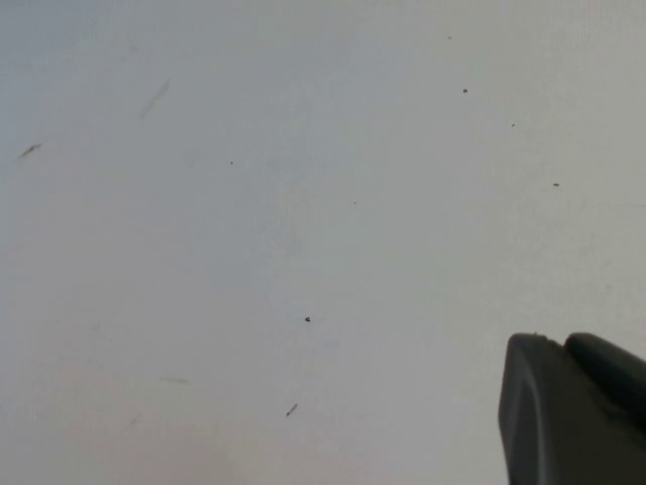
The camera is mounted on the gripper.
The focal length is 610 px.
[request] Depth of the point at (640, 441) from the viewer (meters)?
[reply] 0.076
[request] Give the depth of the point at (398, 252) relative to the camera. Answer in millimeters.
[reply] 306
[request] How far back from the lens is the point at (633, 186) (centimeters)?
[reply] 30.9
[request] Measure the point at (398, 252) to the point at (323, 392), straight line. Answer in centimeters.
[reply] 8.4
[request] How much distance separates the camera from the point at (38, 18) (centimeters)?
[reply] 52.0
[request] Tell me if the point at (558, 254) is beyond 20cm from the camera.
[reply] yes
